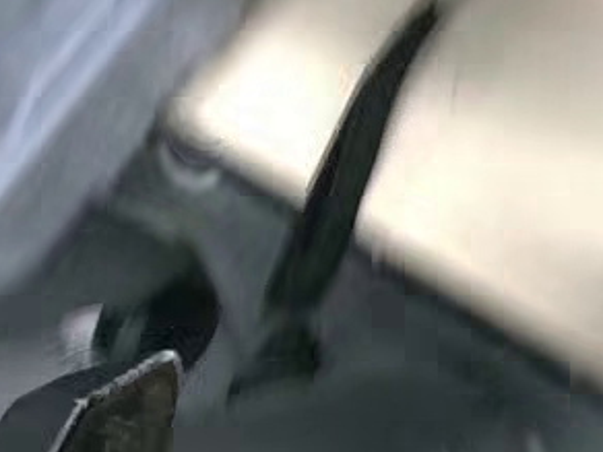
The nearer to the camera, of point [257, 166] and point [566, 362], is point [566, 362].
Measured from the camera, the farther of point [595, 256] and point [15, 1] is point [15, 1].
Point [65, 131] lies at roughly 12.4 centimetres from the camera.
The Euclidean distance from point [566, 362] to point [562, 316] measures 0.6 centimetres.
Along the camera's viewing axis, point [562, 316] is 11.0 centimetres out.
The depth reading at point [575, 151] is 11.7 centimetres.
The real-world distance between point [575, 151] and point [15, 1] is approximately 9.9 centimetres.
